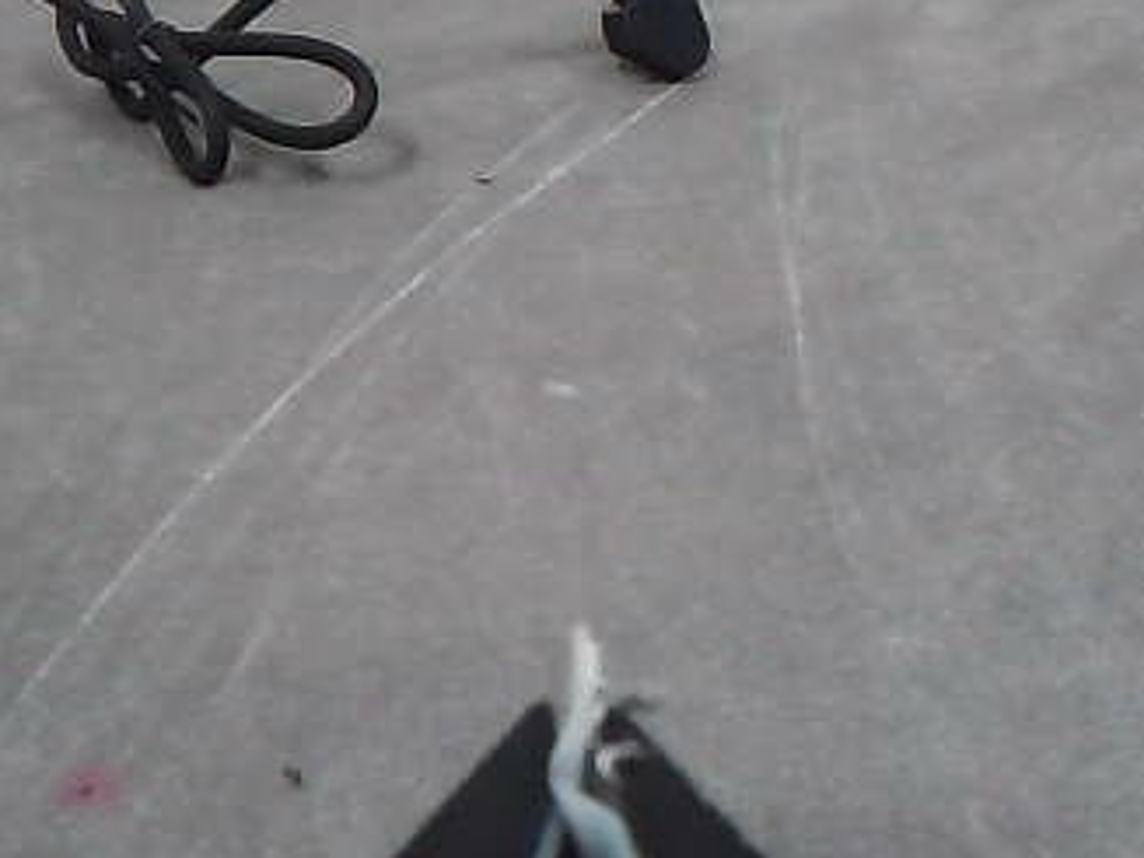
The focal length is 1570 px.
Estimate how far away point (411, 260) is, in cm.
45.0
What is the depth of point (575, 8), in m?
0.62
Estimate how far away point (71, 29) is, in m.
0.53
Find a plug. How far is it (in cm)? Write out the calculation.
Pixel: (659, 29)
Opposite edges: (630, 59), (695, 0)
Apparent span = sqrt((695 - 630)^2 + (59 - 0)^2) = 88 px
True span: about 3.1 cm
Depth = focal length * true span / apparent span = 1570 * 3.1 / 88 = 55.3 cm
